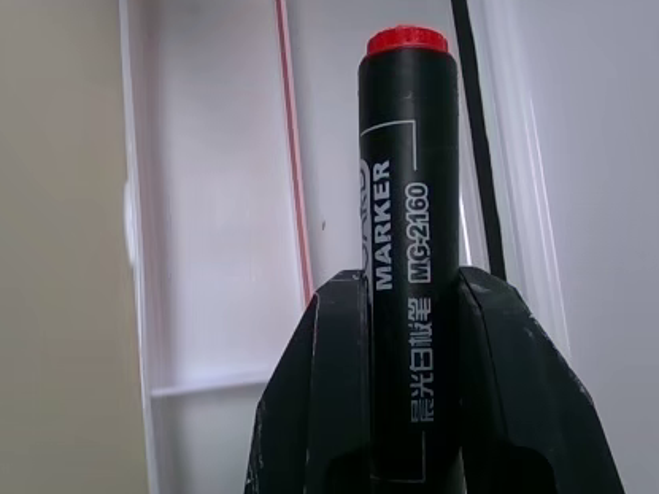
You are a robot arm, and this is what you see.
**What's the distance from my viewpoint to pixel (481, 146)?
a) 14.3 centimeters b) 7.9 centimeters c) 47.6 centimeters d) 26.1 centimeters**
a)

**Compute the depth of pixel (521, 436) in camera coordinates.
a) 12.9 centimeters b) 21.6 centimeters c) 7.7 centimeters**
c)

**Range to pixel (488, 307)?
a) 32.7 centimeters b) 9.9 centimeters c) 14.8 centimeters d) 22.0 centimeters**
b)

